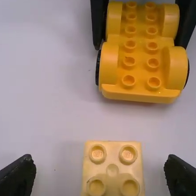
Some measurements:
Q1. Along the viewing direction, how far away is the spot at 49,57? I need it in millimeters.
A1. Approximately 156 millimeters.

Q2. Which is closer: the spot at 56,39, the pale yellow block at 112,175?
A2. The pale yellow block at 112,175.

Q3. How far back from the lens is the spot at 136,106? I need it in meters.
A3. Approximately 0.129 meters.

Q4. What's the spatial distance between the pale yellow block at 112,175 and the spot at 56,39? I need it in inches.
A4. Approximately 5.3 inches.

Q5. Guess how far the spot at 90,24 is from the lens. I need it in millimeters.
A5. Approximately 176 millimeters.

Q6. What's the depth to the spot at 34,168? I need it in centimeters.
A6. Approximately 9.5 centimeters.

